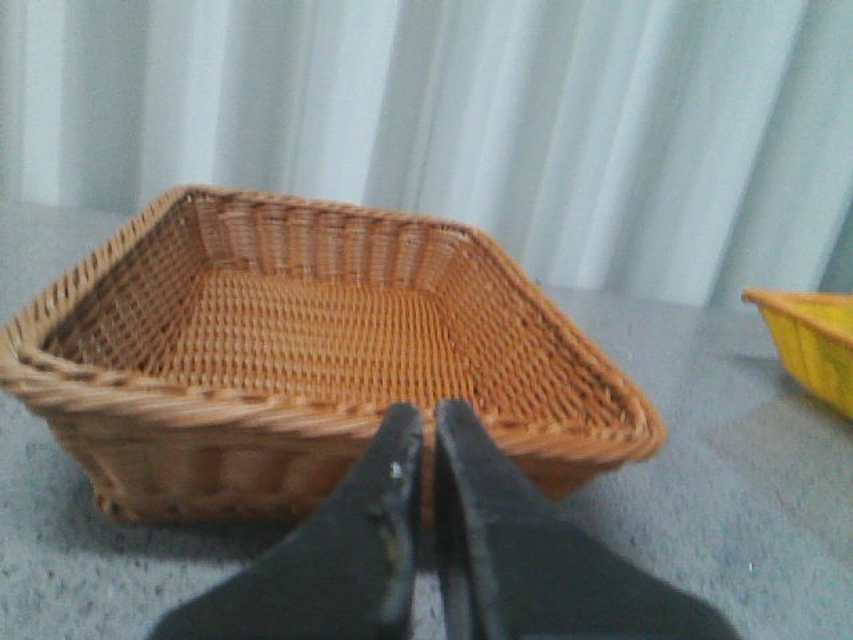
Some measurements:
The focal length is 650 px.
The forward offset of the brown basket at (220, 359) from the gripper's fingertips along the gripper's axis is 22 cm.
To center on the brown basket at (220, 359), the arm must translate left.
